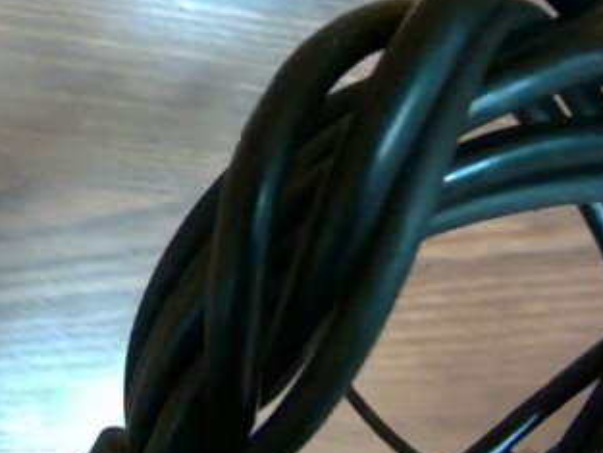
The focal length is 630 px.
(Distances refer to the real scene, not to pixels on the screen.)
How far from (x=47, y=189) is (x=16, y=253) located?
32mm

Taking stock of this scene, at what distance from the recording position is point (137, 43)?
0.824 ft

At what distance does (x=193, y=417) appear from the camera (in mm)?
78

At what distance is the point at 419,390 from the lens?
1.131ft

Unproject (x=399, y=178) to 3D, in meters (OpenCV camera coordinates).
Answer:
(0.010, -0.005, 0.070)

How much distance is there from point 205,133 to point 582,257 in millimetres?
208

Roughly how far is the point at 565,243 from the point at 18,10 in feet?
0.928

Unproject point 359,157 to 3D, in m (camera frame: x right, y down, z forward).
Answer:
(0.006, -0.007, 0.069)

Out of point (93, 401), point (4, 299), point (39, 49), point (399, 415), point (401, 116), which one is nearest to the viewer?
point (401, 116)

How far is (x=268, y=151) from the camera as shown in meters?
0.072

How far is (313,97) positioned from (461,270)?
271mm

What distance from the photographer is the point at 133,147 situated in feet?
0.859

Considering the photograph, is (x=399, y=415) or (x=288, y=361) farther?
(x=399, y=415)

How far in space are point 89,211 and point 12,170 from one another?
0.121ft

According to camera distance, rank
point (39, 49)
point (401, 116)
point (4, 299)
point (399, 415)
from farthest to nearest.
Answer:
point (399, 415)
point (4, 299)
point (39, 49)
point (401, 116)

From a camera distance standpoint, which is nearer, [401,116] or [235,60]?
[401,116]

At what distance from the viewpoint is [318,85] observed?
0.074 meters

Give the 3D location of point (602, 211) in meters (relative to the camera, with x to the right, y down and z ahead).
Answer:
(0.040, -0.002, 0.094)

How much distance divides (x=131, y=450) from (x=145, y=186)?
199 millimetres

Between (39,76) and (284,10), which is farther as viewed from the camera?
(284,10)

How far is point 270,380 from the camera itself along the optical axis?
78 mm

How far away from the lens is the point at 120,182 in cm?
26.4

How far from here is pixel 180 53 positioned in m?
0.258
